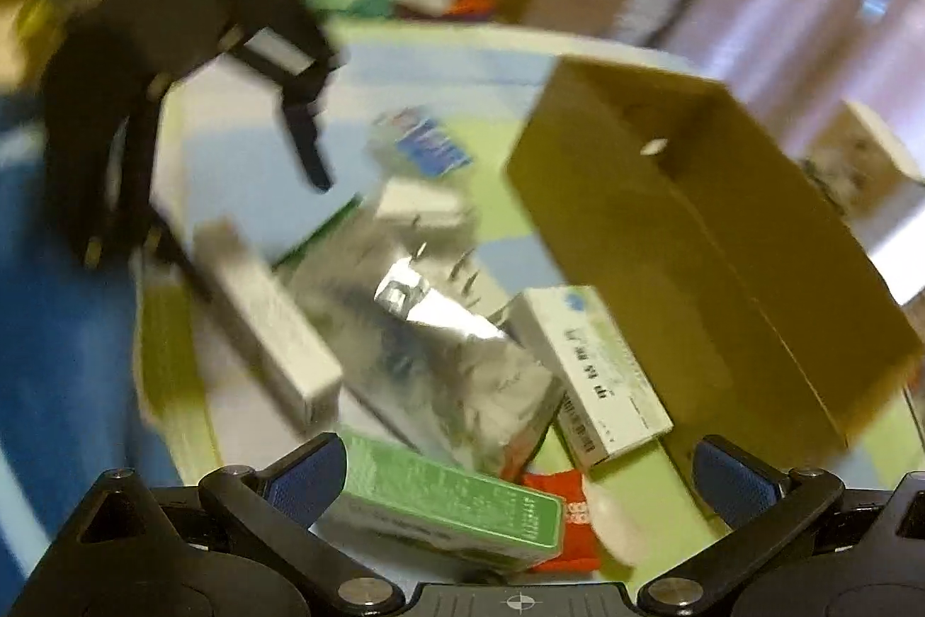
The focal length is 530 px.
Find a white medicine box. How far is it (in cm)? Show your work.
Location: (600, 374)
Edge pixels: (546, 287), (629, 453)
Apparent size = √((629 − 546)² + (453 − 287)²) = 186 px
Actual size ≈ 11.6 cm
Distance = focal length × actual size / apparent size = 530 × 11.6 / 186 = 33.1 cm
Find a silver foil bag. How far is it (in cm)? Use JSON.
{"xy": [450, 360], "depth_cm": 26.1}
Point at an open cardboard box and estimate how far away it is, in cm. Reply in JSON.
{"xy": [705, 246], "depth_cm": 30.1}
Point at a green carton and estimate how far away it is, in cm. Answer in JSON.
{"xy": [450, 501], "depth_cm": 20.5}
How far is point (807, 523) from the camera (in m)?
0.069
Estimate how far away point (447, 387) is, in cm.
25.9
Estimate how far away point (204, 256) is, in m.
0.256
